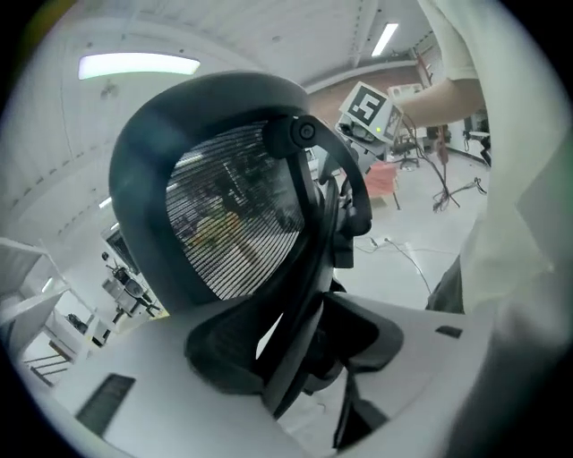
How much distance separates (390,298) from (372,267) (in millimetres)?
330

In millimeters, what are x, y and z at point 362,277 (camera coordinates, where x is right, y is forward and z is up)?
(647, 1079, -450)

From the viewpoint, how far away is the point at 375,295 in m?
0.902

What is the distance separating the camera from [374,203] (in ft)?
5.945

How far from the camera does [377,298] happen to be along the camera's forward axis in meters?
0.880

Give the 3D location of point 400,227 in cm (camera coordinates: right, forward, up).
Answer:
(125.5, 127.5, -0.4)

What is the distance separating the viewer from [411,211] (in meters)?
1.363

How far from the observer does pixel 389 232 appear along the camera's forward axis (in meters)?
1.305

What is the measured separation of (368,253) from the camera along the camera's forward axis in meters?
1.235

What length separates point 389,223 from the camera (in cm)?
140.0

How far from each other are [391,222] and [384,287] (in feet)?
2.829

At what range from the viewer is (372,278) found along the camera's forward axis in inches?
40.45

